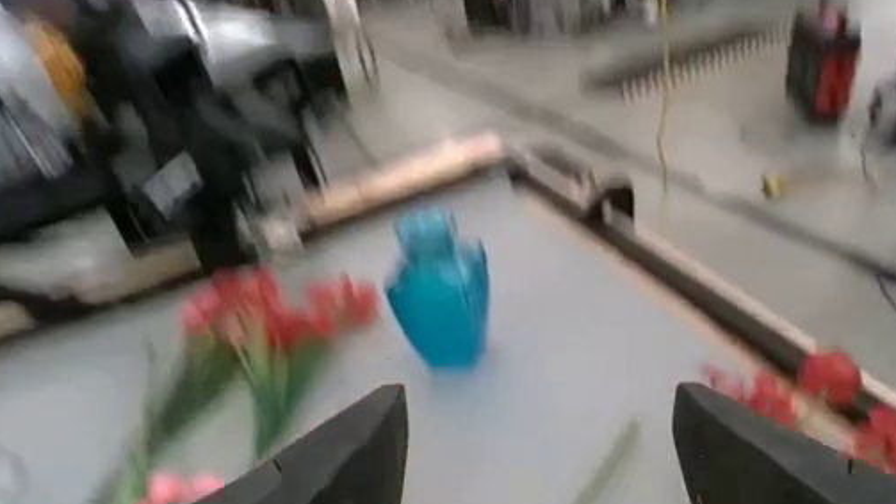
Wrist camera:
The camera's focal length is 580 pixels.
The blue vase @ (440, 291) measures 8.3 centimetres across.
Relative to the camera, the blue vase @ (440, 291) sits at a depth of 44.4 centimetres.
